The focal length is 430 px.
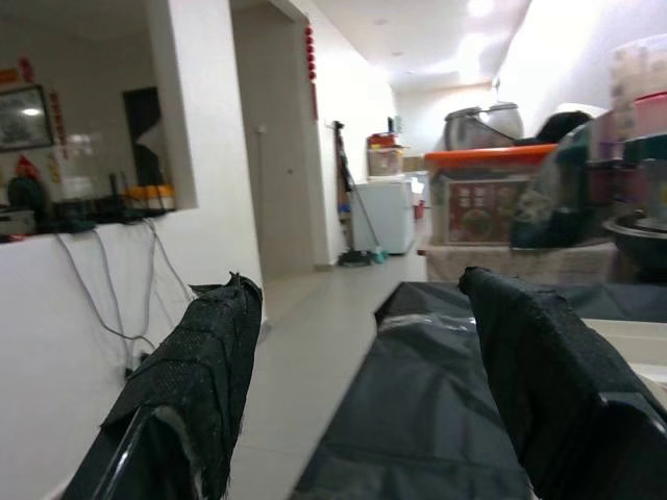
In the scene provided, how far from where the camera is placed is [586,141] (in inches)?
43.59

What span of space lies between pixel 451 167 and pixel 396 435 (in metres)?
0.936

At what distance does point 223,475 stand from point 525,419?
5.5 cm

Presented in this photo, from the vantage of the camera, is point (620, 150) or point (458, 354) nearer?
point (458, 354)

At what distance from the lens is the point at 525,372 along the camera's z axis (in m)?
0.077

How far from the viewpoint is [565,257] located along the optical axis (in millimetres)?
1120

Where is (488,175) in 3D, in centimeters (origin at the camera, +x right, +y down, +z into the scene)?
(40.6, -20.9, 117.0)

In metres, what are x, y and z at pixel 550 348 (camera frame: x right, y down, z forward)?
(0.034, 0.016, 0.070)

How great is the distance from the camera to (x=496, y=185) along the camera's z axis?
1.166 m

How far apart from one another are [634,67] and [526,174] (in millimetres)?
510

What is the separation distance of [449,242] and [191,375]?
4.017ft

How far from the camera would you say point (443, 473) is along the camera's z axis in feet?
1.161

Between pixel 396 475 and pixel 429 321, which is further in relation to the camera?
pixel 429 321

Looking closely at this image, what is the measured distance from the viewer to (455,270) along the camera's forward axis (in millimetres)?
1207

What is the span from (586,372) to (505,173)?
1189 mm

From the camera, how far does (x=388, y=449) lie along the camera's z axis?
38.8 cm

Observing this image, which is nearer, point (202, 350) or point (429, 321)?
point (202, 350)

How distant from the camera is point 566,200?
112.8 centimetres

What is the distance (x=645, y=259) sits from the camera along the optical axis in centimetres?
88.3

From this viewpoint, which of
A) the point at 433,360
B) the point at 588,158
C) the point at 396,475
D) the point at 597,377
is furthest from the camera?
the point at 588,158

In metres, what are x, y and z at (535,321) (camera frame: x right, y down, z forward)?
(0.034, 0.012, 0.075)

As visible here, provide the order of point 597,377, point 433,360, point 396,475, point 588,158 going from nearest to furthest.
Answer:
point 597,377, point 396,475, point 433,360, point 588,158

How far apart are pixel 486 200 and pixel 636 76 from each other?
60.1 cm
